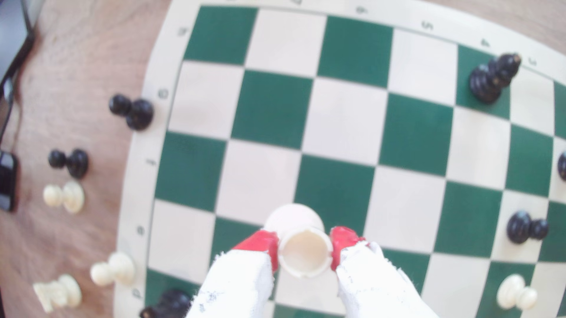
The camera is separated from the surface at (x=344, y=75) by 7.1in.
The distance from the camera to the surface at (x=257, y=130) is 7.2in.
The surface at (x=533, y=248) lies at roughly 6.4in from the camera.
The range from the camera to the surface at (x=195, y=251) is 7.1in.
The surface at (x=399, y=112) has a depth from the camera of 7.0in.
